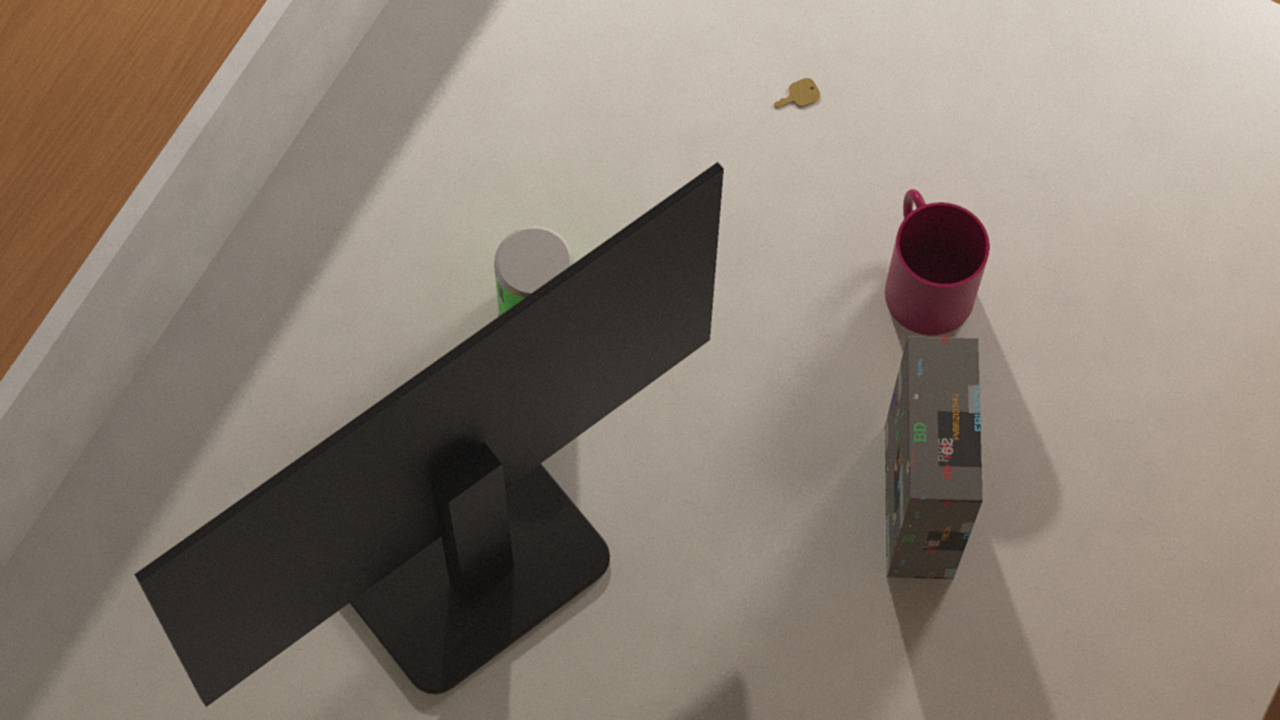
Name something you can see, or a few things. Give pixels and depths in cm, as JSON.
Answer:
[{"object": "box", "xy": [933, 457], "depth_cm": 226.2}, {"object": "mug", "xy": [935, 266], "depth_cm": 256.2}]

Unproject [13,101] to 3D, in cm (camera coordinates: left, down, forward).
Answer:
(79.8, -32.9, 337.6)

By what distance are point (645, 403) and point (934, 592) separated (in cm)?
32.5

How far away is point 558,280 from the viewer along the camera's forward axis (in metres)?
2.035

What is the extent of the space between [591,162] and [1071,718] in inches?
27.99

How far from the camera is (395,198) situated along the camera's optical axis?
259.1 centimetres

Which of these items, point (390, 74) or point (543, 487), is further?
point (390, 74)

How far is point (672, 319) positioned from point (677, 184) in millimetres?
353

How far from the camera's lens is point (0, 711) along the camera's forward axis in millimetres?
2387

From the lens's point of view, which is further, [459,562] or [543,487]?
[543,487]

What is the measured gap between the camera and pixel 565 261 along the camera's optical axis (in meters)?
2.444

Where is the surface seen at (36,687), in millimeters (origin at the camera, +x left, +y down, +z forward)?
(545, 296, 2396)

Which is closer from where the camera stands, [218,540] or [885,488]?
[218,540]

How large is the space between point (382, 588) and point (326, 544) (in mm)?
294

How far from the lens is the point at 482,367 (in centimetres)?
206.2

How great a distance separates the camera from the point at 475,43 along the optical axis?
2.659m

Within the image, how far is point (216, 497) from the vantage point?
8.098 feet

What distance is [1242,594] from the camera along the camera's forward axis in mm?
2439
